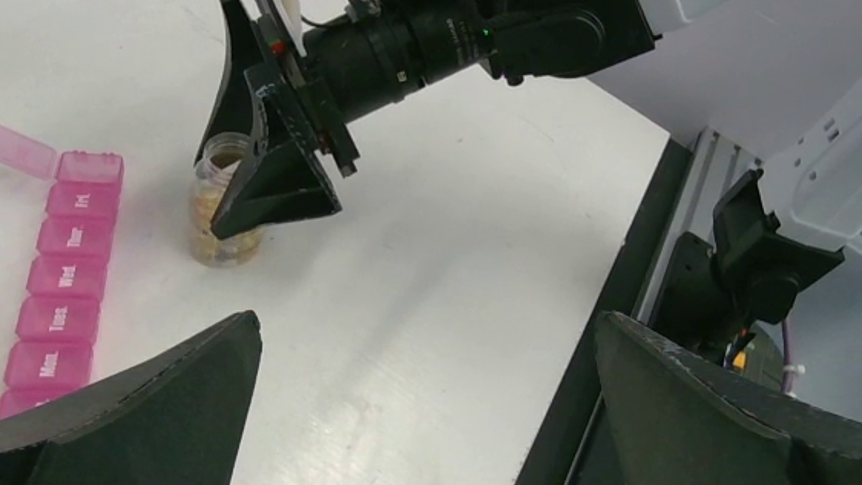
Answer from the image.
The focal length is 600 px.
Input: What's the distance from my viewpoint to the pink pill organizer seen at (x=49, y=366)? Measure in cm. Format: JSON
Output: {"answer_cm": 32.5}
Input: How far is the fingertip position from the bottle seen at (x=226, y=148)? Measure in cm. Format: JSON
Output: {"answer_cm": 27.2}
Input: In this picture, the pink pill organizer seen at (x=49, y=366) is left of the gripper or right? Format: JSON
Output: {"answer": "left"}
